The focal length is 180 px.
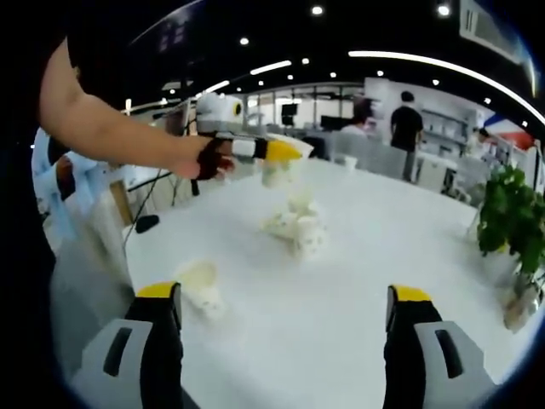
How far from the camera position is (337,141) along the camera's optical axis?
2179 mm

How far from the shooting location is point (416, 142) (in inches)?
69.50

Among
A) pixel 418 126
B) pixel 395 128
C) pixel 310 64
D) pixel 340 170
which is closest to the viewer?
pixel 340 170

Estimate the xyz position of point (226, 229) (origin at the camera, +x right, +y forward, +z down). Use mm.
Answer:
(-155, 490, 65)

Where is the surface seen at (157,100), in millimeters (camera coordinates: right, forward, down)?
(-4323, 4342, -3712)

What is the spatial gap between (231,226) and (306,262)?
0.814 feet

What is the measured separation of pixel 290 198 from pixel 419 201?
2.036 ft

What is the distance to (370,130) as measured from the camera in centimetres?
255.4

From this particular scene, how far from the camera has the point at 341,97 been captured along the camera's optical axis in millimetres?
4691

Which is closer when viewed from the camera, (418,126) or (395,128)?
(418,126)

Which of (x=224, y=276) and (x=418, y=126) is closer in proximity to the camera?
(x=224, y=276)

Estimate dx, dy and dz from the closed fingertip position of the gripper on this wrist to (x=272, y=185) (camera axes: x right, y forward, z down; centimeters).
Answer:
(-2.7, 15.5, -8.9)

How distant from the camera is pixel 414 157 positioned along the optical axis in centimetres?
191.1

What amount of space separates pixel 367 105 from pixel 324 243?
2886 mm

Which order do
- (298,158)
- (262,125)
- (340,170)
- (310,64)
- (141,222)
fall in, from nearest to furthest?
(298,158), (141,222), (340,170), (310,64), (262,125)

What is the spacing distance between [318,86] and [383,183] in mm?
5633

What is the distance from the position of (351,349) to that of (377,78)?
5538mm

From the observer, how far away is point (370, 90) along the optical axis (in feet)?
12.436

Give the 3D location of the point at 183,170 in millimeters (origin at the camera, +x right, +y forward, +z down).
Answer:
(-167, 270, -61)

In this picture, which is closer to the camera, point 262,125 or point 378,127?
point 378,127

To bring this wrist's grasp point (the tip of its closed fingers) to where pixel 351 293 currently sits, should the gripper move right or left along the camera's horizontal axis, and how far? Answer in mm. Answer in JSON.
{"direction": "right", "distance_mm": 120}

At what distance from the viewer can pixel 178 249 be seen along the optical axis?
15.99 inches

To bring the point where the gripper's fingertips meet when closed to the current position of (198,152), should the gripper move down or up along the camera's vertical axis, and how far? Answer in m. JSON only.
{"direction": "up", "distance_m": 0.140}

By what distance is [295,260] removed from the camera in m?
0.385

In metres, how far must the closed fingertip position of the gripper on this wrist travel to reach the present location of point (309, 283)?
0.224

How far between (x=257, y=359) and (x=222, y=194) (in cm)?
62.2

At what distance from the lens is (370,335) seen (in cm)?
21.1
